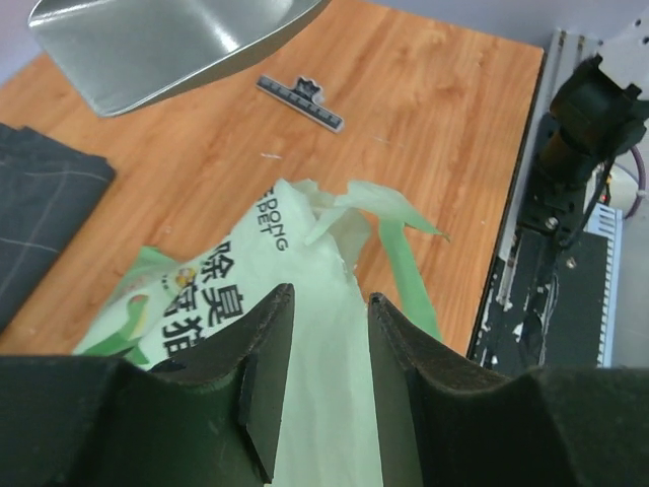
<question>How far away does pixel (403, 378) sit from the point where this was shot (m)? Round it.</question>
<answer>0.07 m</answer>
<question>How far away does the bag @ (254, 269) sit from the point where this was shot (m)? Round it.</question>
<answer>0.23 m</answer>
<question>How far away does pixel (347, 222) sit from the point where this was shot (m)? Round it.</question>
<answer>0.25 m</answer>
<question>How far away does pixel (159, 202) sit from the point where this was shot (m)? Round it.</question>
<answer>0.47 m</answer>
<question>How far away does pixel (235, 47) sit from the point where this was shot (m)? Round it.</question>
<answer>0.19 m</answer>
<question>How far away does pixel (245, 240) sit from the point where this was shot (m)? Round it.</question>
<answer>0.24 m</answer>
